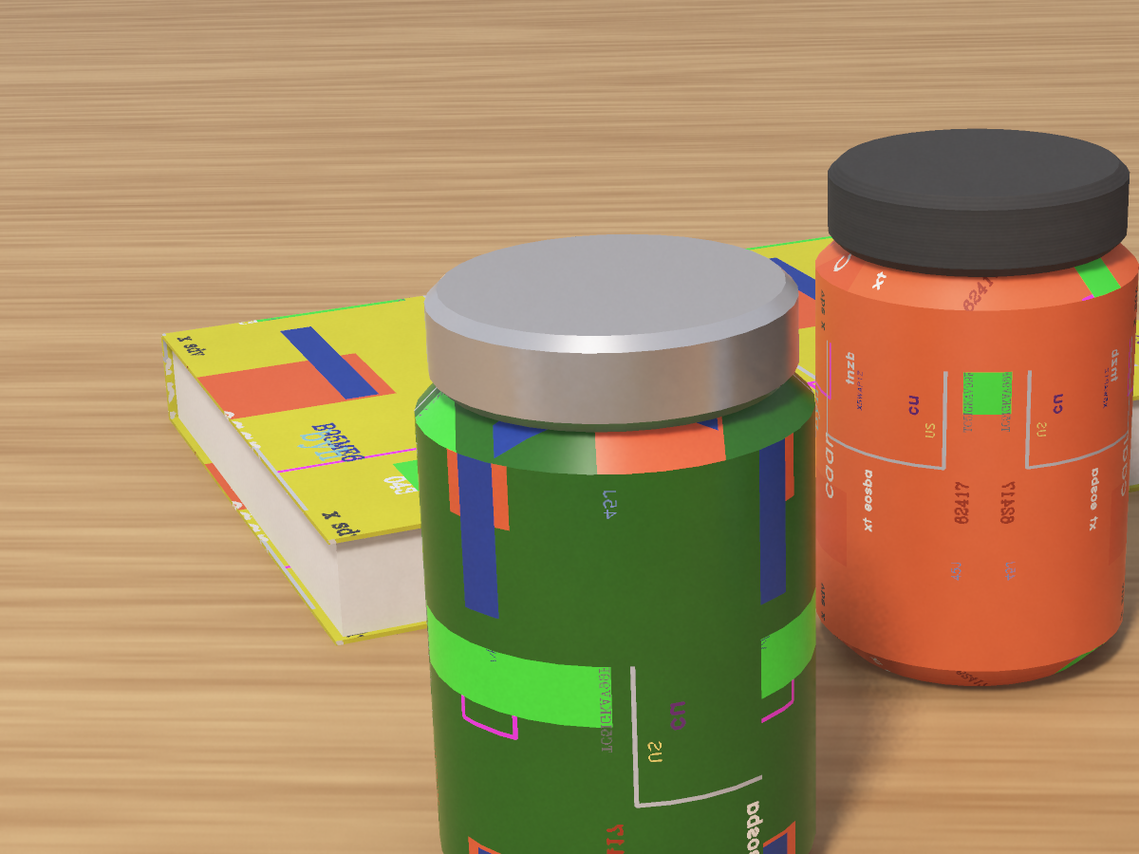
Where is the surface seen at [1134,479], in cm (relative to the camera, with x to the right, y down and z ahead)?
(13.0, 1.2, 57.3)

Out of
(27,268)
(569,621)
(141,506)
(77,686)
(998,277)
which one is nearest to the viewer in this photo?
(569,621)

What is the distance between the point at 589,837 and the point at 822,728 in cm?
9.1

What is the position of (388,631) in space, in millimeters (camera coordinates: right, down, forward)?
(-37, 42, 512)

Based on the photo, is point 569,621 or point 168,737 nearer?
point 569,621

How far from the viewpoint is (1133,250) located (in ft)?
2.478

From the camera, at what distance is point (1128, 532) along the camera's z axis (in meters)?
0.550

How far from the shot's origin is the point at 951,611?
0.470 m

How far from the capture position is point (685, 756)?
38.4 centimetres

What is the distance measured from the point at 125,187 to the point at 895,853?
52.0cm

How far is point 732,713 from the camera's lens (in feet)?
1.263

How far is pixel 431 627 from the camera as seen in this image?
40.1 centimetres

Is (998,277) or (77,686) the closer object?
(998,277)

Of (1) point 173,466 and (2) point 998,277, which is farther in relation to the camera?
(1) point 173,466

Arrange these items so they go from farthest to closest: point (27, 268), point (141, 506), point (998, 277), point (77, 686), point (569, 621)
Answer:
point (27, 268) > point (141, 506) > point (77, 686) > point (998, 277) > point (569, 621)

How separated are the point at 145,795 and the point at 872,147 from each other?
185 mm

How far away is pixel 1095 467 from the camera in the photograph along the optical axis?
0.467m

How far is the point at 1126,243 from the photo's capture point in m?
0.762

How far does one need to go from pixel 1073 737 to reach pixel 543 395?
5.81 inches

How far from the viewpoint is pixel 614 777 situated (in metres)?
0.384

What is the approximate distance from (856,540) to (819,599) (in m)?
0.024

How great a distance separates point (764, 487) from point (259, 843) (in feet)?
0.391

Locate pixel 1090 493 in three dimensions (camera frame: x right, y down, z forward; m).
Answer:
(0.098, 0.013, 0.468)
